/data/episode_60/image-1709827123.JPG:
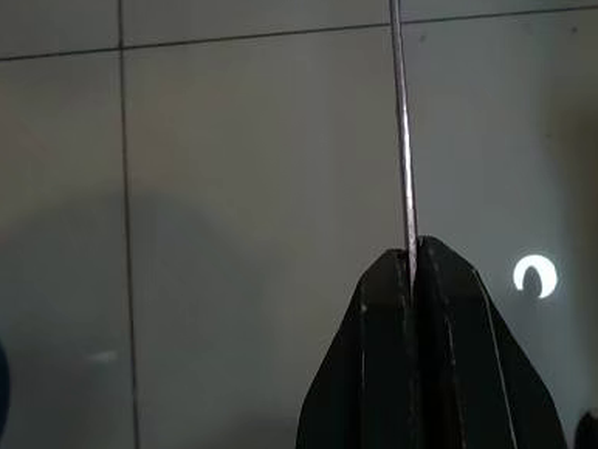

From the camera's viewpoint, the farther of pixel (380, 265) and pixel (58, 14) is pixel (58, 14).
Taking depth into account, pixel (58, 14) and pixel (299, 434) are 835 mm apart.
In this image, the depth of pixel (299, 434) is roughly 77 mm.
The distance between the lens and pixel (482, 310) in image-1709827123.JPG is 83 mm.
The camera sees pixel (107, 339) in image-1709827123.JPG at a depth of 703 mm.
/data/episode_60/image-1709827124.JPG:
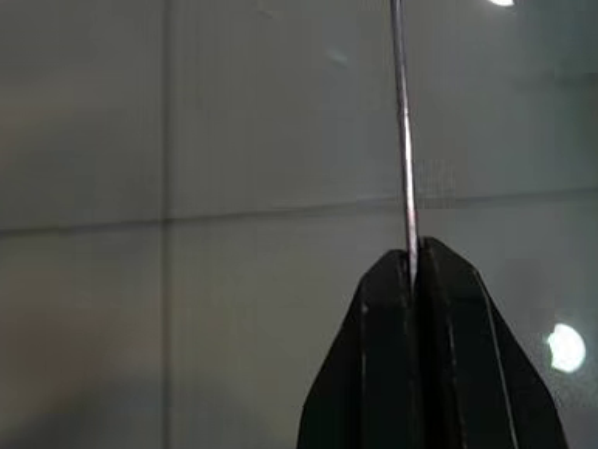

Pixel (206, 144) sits 756 mm from the camera.
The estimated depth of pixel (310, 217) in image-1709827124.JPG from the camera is 711 mm.
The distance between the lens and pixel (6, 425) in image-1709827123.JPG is 700 mm.
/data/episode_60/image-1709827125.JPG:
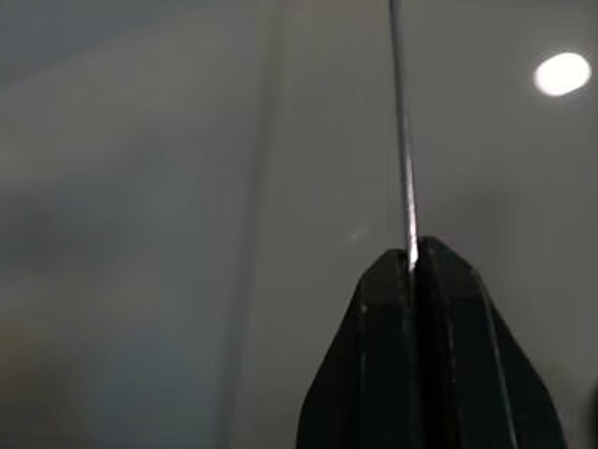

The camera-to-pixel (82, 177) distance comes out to 810 mm.
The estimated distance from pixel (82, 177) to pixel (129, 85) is 129 mm.
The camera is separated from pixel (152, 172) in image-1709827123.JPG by 727 mm.
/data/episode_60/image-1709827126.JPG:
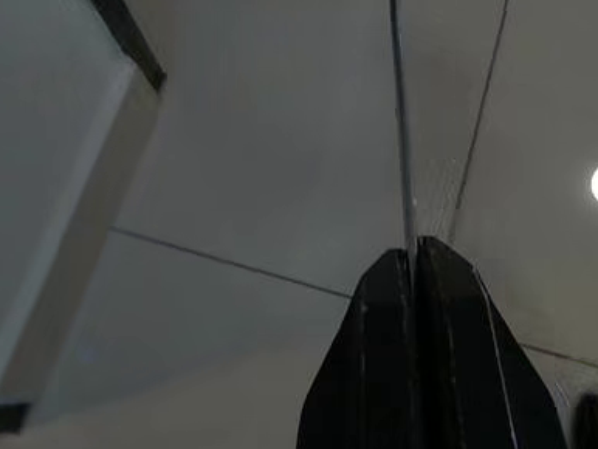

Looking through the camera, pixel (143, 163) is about 729 mm away.
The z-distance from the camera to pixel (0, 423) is 663 mm.
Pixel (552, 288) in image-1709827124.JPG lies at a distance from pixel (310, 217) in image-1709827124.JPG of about 277 mm.
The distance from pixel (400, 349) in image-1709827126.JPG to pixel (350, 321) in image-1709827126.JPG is 10 mm.
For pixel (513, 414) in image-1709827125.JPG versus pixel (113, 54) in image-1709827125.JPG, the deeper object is pixel (113, 54) in image-1709827125.JPG.
